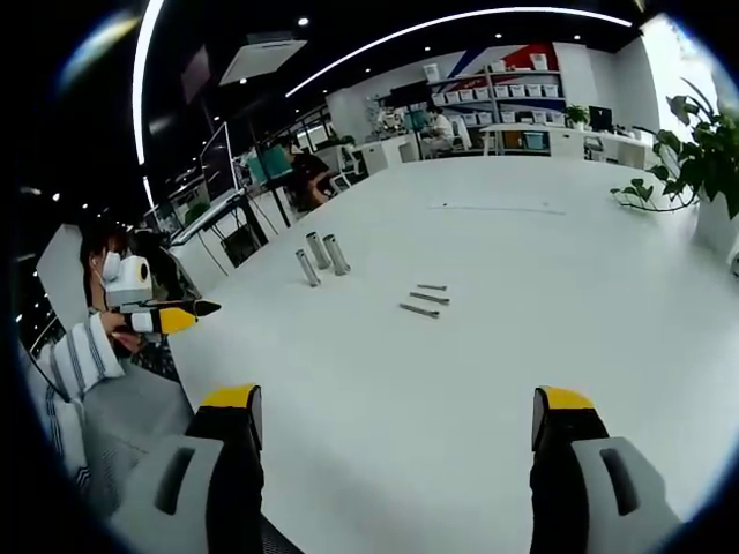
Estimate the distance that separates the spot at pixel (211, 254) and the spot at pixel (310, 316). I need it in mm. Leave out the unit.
1889
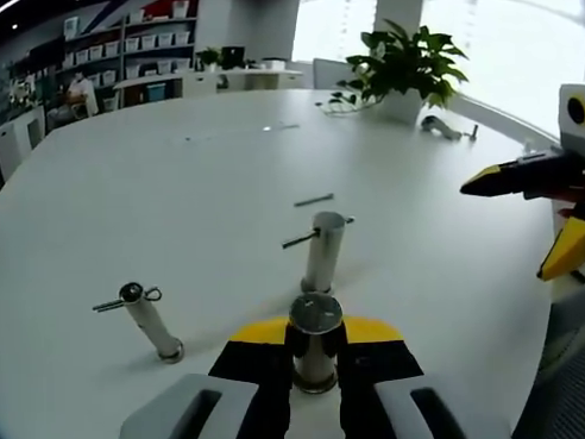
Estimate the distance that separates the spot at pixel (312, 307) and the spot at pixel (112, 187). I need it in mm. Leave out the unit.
329
